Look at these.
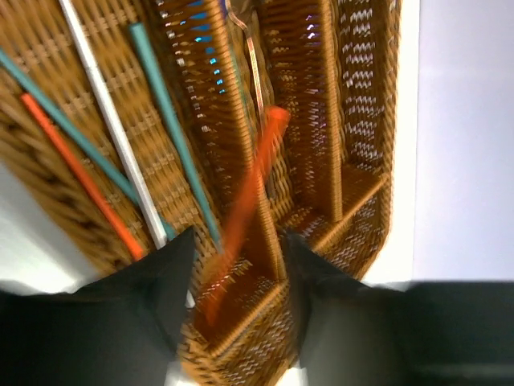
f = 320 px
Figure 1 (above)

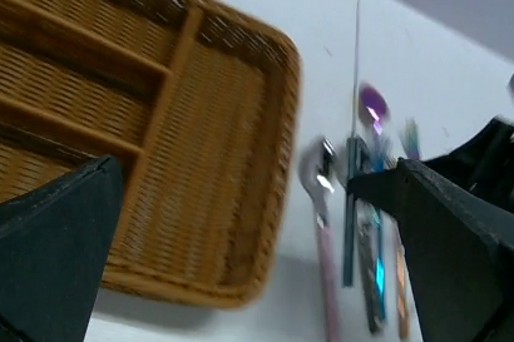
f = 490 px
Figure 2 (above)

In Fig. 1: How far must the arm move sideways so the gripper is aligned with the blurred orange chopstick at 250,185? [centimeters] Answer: It's 0.4cm to the right.
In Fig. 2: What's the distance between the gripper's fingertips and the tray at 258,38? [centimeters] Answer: That's about 39.2cm.
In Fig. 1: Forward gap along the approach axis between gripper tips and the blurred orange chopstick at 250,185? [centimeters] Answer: Around 6.0cm forward.
